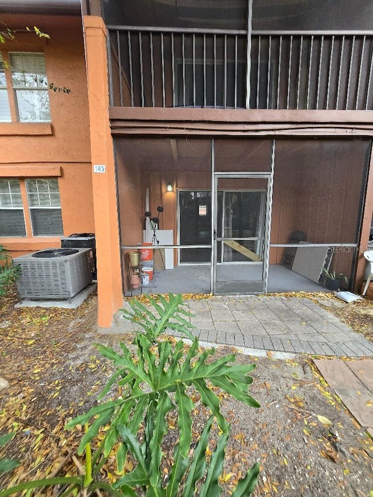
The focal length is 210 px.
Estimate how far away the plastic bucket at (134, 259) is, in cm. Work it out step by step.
Opposite edges: (134, 251), (135, 268)
Real span ≈ 34.6 cm
Span in the image = √((135 − 134)² + (268 − 251)²) = 17 px
Depth = focal length × real span / span in the image = 210 × 34.6 / 17 = 427.4 cm
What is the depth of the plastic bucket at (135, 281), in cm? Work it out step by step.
Opposite edges: (134, 273), (134, 288)
Real span ≈ 32.5 cm
Span in the image = 288 − 273 = 15 px
Depth = focal length × real span / span in the image = 210 × 32.5 / 15 = 455.0 cm
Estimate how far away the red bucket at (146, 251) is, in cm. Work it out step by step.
Opposite edges: (146, 242), (146, 261)
Real span ≈ 41.7 cm
Span in the image = 261 − 242 = 19 px
Depth = focal length × real span / span in the image = 210 × 41.7 / 19 = 460.9 cm
